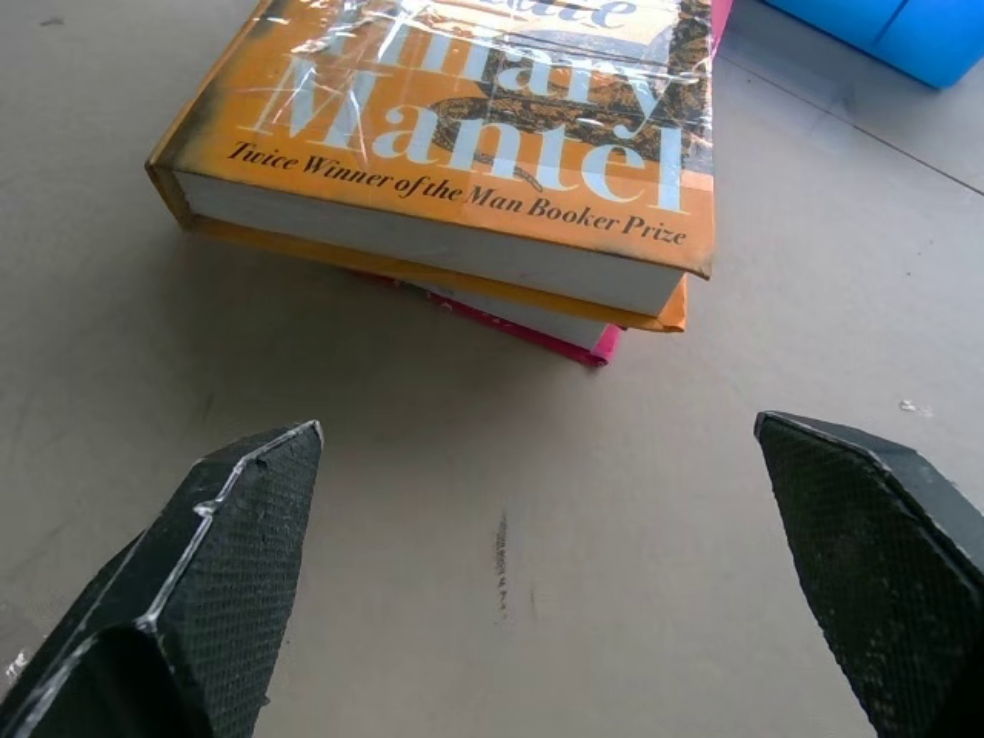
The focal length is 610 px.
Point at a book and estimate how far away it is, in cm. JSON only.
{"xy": [511, 149], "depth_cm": 17.3}
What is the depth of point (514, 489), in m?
0.176
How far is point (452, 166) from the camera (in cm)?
16.8
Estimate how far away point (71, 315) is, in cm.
18.6
